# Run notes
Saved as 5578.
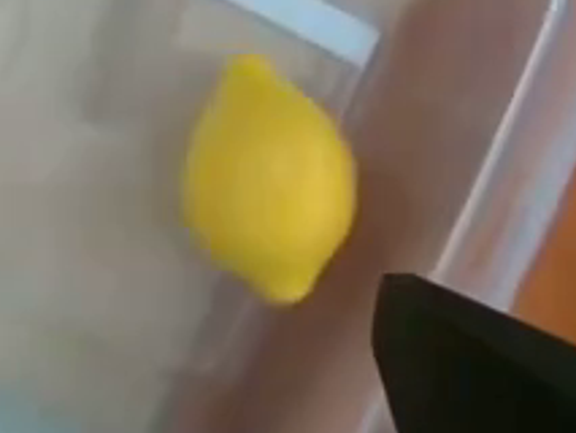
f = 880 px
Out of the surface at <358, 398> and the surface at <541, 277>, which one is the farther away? My answer is the surface at <541, 277>.
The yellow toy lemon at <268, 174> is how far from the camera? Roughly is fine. 22 cm.
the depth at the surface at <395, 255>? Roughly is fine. That's 23 cm.
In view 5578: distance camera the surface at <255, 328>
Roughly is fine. The depth is 26 cm.
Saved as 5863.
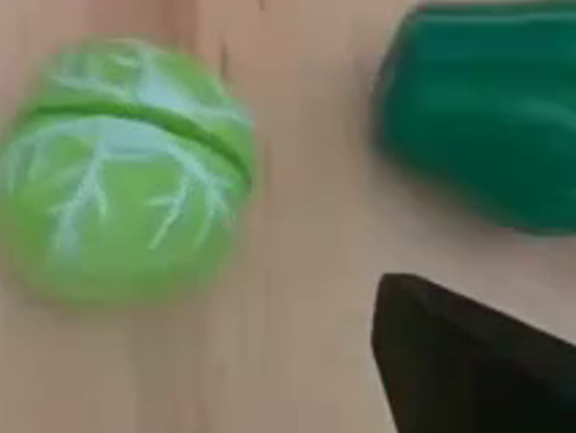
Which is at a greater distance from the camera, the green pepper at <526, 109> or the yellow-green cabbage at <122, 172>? The green pepper sits farther back.
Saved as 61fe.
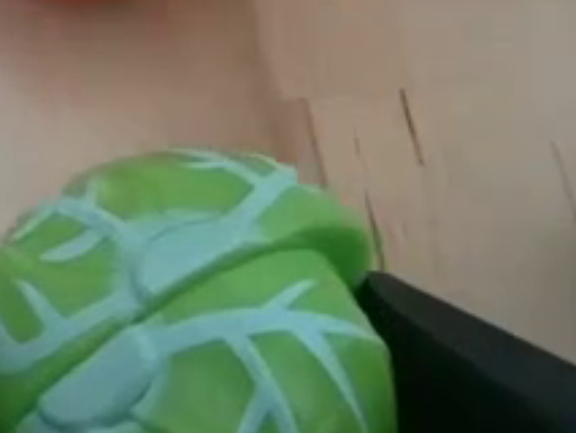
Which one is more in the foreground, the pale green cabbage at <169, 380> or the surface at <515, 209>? I'd say the pale green cabbage at <169, 380>.
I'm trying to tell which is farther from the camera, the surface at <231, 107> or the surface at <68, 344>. It's the surface at <231, 107>.
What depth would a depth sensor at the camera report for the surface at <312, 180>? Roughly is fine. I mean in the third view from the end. That's 22 cm.
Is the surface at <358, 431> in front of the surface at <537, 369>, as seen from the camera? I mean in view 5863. no
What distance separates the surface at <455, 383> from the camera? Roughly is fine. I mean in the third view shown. 9 cm.
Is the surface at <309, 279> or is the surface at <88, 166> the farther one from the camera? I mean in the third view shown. The surface at <88, 166> is further away.
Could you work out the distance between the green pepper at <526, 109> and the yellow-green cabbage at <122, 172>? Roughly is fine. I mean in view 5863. I get 8 cm.
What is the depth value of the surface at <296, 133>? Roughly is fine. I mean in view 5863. That's 21 cm.
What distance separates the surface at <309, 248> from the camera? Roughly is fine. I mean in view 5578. 22 cm.
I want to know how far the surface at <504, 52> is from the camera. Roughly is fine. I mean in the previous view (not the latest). I'd estimate 19 cm.
